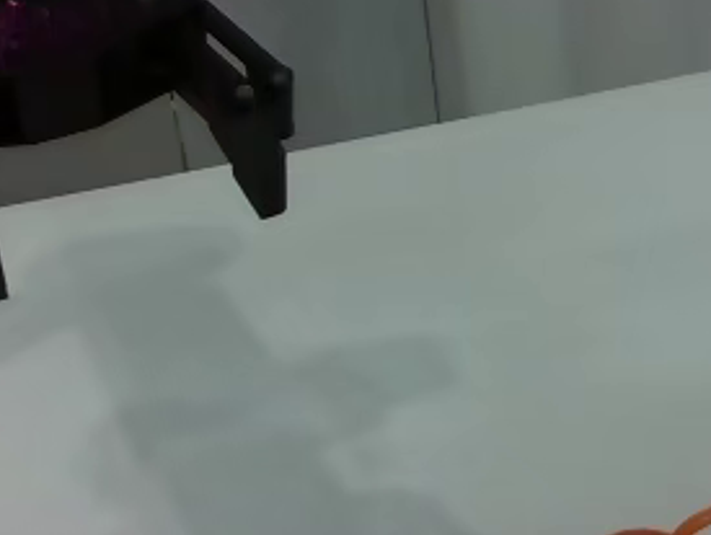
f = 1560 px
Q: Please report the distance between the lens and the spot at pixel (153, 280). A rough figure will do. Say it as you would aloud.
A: Twenty-seven inches.
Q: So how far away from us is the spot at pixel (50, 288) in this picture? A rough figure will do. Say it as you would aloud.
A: Twenty-seven inches.
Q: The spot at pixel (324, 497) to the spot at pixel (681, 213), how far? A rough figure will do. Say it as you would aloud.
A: Ten inches.
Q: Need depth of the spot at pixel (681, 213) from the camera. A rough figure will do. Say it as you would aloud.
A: Twenty-seven inches.
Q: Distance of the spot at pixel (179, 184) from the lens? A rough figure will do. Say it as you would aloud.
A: Thirty-one inches.
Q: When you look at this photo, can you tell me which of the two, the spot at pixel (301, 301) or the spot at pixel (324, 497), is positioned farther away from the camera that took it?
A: The spot at pixel (301, 301).
